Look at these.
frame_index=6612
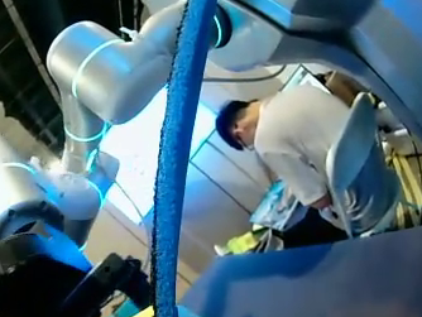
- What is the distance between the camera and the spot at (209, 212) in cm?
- 211 centimeters
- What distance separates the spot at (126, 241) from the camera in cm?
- 214 centimeters
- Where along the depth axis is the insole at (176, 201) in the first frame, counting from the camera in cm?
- 7 centimeters
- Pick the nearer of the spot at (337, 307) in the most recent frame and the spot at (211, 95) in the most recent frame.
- the spot at (337, 307) in the most recent frame
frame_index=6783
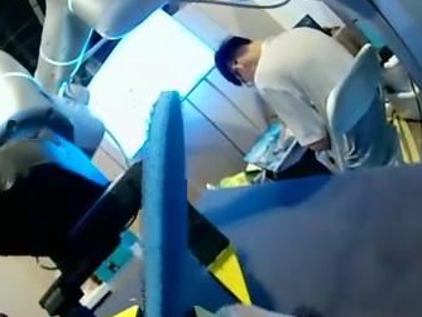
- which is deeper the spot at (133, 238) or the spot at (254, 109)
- the spot at (254, 109)
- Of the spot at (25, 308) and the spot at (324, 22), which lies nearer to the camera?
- the spot at (25, 308)
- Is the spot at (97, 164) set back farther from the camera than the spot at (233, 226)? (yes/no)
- yes
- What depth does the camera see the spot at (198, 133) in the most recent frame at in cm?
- 210 centimeters
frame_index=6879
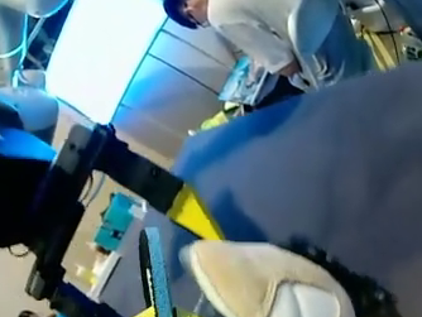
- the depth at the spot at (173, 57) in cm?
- 185 centimeters
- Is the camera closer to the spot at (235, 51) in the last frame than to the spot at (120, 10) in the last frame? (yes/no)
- no
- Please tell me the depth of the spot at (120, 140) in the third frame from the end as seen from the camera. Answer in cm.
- 194 centimeters
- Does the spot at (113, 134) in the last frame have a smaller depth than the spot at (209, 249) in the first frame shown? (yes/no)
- yes
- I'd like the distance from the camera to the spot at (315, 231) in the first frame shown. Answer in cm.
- 109 centimeters
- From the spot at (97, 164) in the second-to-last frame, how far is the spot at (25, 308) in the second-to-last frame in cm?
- 158 centimeters
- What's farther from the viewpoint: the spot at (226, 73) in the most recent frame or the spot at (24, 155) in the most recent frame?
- the spot at (226, 73) in the most recent frame
